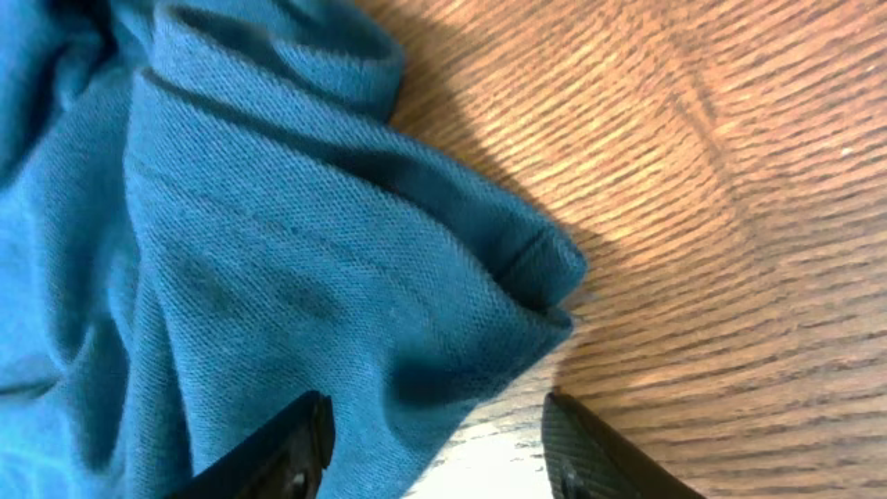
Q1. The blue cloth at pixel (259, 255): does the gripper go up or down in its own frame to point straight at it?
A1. up

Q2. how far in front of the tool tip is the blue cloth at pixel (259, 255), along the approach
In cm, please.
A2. 1.6

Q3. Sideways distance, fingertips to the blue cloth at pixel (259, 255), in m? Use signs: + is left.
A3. 0.039

